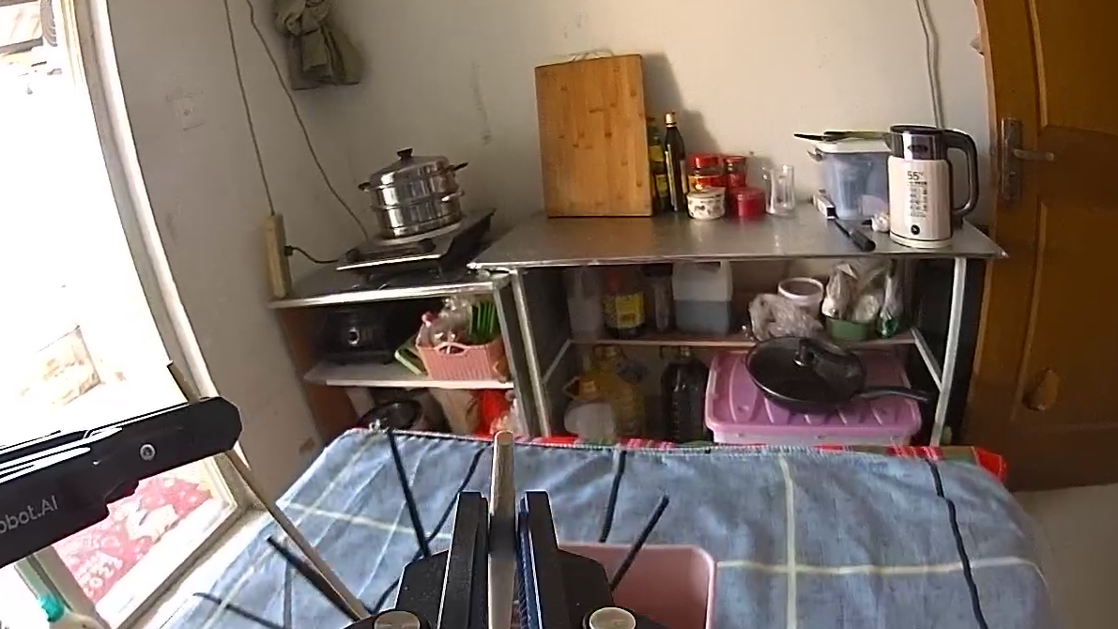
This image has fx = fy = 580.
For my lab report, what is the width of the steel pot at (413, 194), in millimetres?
It's about 240 millimetres across.
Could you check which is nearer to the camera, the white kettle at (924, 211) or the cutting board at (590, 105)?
Pretty sure it's the white kettle.
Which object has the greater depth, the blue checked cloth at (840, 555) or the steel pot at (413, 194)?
The steel pot is the farther one.
